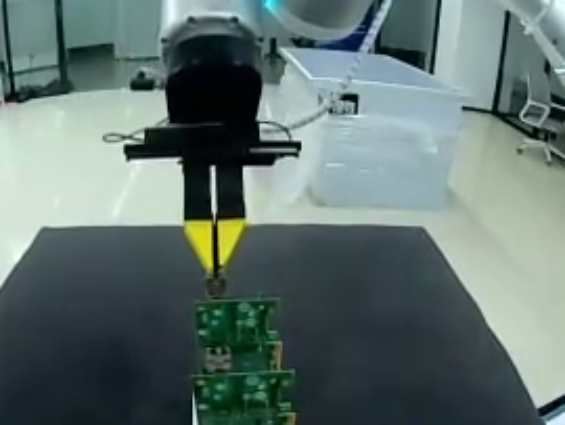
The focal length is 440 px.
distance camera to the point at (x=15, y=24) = 4.757m
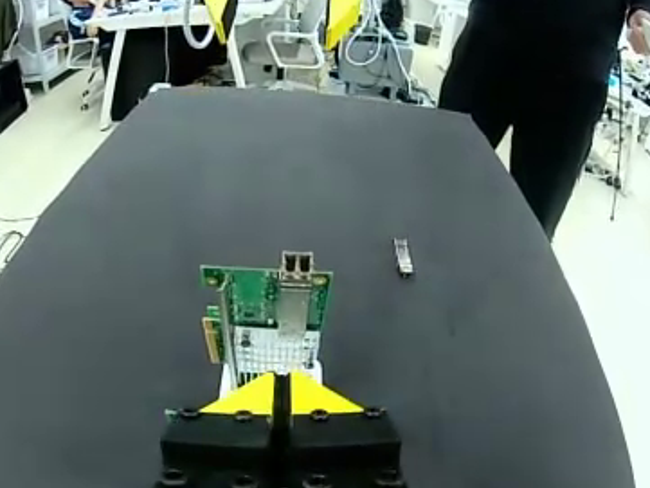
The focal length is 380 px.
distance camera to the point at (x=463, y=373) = 0.306m
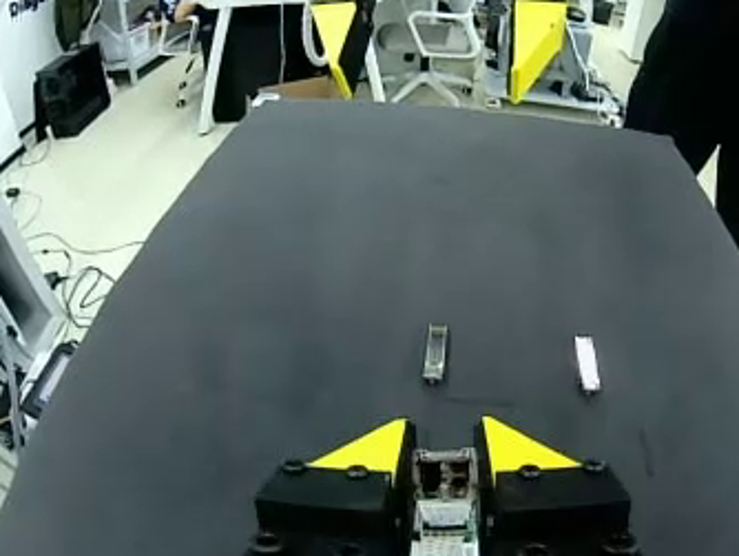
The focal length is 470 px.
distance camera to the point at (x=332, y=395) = 0.346m
